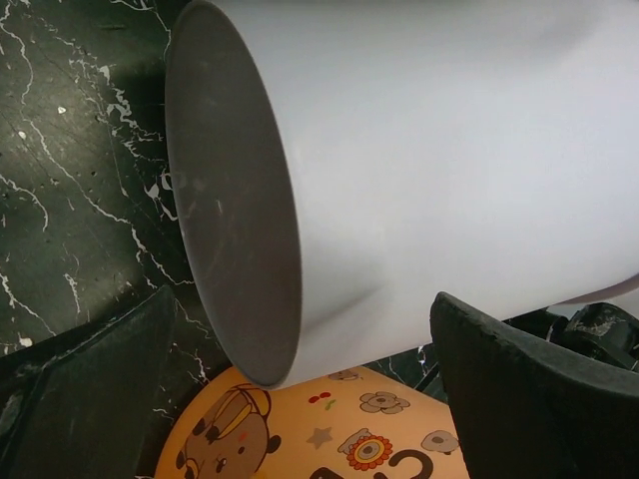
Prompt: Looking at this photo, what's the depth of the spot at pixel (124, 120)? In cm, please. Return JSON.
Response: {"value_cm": 28.0}

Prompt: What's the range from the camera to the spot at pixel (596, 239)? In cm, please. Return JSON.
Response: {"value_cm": 22.1}

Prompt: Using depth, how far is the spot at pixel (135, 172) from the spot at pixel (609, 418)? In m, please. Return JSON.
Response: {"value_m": 0.290}

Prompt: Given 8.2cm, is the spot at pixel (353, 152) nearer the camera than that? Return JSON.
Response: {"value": false}

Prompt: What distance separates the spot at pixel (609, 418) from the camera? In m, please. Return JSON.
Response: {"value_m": 0.062}

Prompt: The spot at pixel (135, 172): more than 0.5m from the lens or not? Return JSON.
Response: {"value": false}

